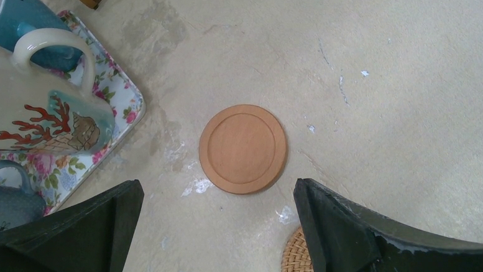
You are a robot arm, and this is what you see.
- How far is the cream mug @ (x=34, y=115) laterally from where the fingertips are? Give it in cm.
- It's 15.9 cm left.
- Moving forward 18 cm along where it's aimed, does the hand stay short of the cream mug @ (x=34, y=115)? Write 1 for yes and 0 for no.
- 0
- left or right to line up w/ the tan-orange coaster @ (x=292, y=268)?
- Right.
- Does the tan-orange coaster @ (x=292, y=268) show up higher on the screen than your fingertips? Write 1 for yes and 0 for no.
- 0.
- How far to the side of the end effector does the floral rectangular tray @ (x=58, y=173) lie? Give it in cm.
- It comes to 21.3 cm left.
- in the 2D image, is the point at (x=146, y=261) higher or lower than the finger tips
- The point at (x=146, y=261) is lower in the 2D image.
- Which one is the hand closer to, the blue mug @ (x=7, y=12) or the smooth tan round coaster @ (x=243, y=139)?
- That would be the smooth tan round coaster.
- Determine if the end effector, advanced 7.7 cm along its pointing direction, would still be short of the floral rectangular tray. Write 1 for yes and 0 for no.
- 1
